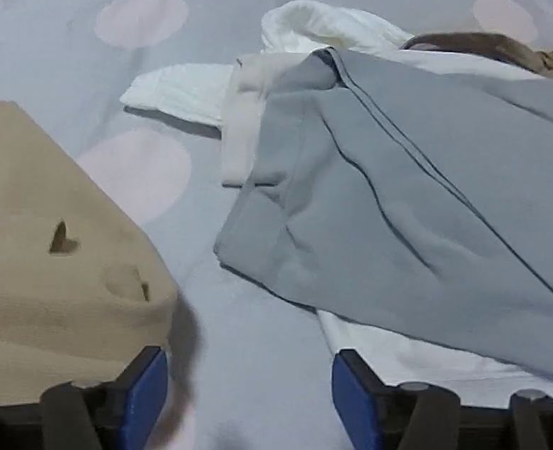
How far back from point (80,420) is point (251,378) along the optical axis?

0.183 meters

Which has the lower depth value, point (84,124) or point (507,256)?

point (507,256)

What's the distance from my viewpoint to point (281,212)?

0.297 meters

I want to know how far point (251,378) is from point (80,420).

0.189 meters

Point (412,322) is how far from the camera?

0.252 meters

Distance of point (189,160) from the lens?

0.320 meters

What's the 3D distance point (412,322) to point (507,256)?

0.058 meters

